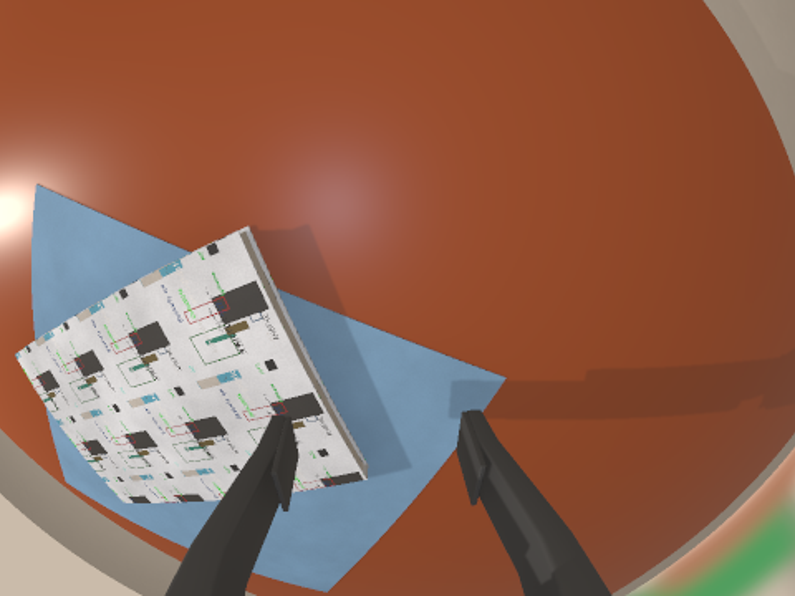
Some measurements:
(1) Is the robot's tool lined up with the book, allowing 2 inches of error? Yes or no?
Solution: No.
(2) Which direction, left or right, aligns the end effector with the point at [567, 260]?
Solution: Right.
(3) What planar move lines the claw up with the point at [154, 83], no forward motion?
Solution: Left 3.9 inches, up 6.0 inches.
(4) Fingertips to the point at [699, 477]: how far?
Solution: Around 13.6 inches.
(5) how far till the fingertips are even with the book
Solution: Around 1.1 inches.
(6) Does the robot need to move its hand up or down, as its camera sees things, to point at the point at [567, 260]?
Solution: Up.
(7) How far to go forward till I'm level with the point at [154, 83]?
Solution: Around 1.5 inches.
